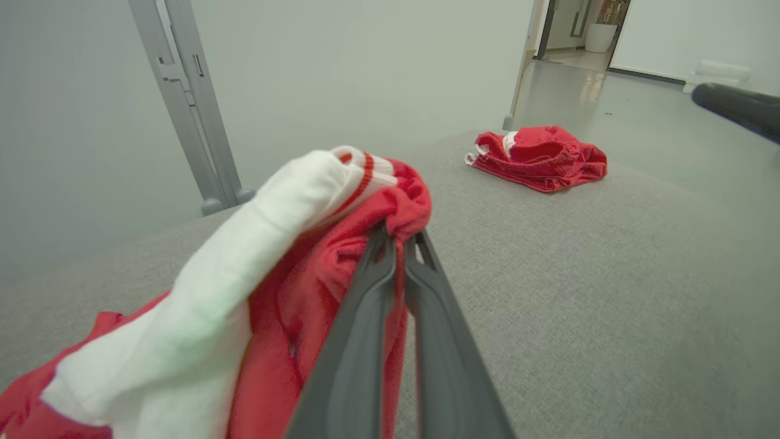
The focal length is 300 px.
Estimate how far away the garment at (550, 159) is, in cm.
40.4
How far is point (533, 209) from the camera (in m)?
0.34
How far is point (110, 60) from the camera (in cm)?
41.3
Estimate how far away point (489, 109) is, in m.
1.03
